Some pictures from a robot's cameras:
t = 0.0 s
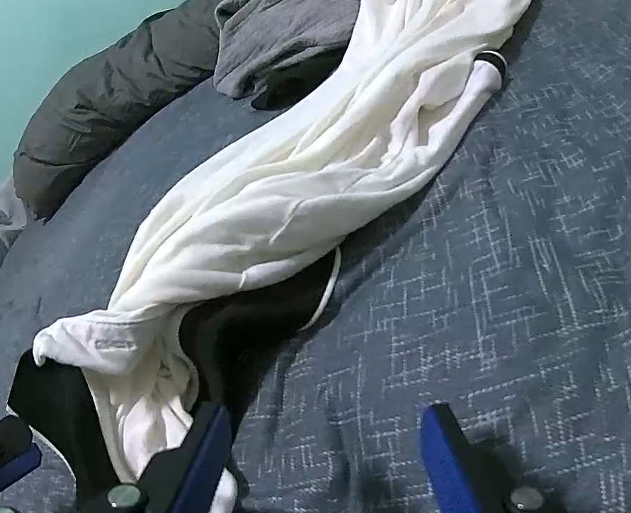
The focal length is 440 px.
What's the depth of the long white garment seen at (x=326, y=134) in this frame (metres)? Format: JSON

{"estimate_m": 0.239}

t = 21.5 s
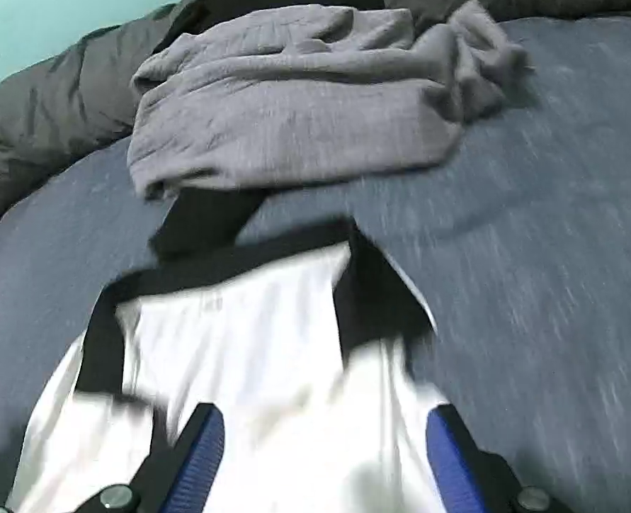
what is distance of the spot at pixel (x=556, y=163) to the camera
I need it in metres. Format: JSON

{"estimate_m": 0.287}

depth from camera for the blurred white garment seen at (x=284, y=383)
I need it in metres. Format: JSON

{"estimate_m": 0.226}

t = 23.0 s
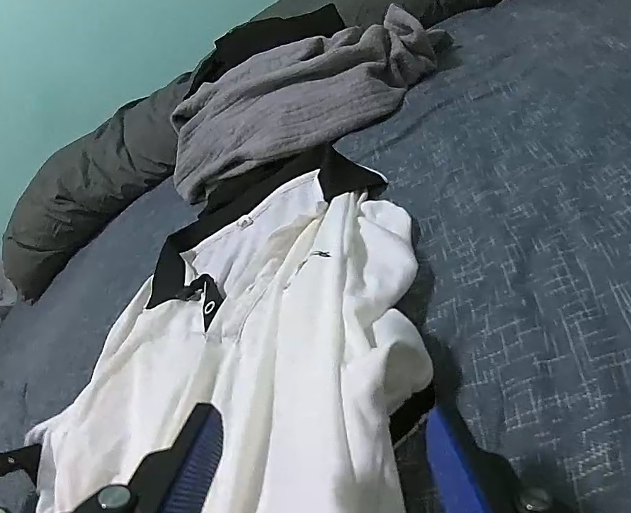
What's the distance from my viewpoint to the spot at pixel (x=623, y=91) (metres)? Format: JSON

{"estimate_m": 0.257}

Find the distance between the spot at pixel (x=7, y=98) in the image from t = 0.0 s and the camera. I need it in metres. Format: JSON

{"estimate_m": 1.200}

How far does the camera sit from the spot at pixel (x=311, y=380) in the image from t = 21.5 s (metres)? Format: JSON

{"estimate_m": 0.219}

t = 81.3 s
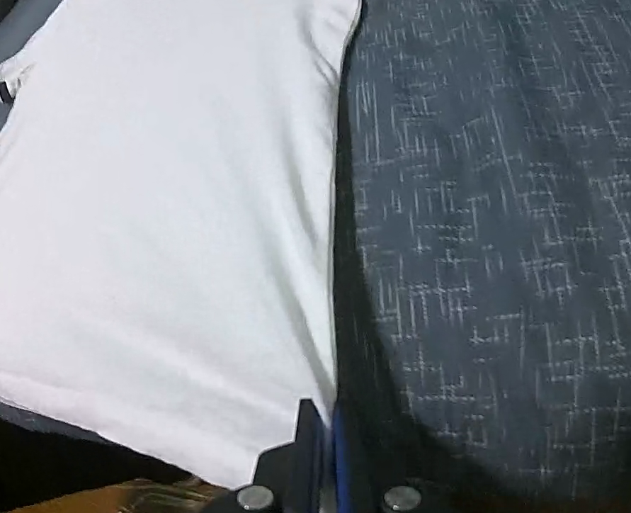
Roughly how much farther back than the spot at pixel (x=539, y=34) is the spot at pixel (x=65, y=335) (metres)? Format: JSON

{"estimate_m": 0.043}

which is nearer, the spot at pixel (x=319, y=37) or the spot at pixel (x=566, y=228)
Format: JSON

{"estimate": "spot at pixel (x=566, y=228)"}

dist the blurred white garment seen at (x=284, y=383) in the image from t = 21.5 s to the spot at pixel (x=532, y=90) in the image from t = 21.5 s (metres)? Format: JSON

{"estimate_m": 0.354}

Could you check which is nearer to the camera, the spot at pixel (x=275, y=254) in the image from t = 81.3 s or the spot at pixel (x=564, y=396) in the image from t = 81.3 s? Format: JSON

{"estimate": "spot at pixel (x=564, y=396) in the image from t = 81.3 s"}

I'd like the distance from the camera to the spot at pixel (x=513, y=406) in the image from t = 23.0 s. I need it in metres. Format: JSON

{"estimate_m": 0.158}

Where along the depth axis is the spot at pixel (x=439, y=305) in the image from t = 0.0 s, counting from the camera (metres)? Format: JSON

{"estimate_m": 0.173}

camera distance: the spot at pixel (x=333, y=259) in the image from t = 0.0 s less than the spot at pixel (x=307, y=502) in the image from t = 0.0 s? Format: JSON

{"estimate": false}

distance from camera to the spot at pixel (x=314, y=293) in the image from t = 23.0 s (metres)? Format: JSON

{"estimate_m": 0.235}

